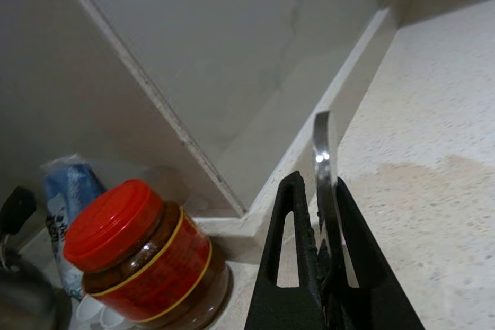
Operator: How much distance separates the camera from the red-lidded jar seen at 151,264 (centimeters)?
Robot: Depth: 22.8 cm.
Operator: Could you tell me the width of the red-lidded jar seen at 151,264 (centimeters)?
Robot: 8.4 cm, roughly.
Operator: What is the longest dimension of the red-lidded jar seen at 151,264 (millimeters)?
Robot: Around 126 mm, longest side.
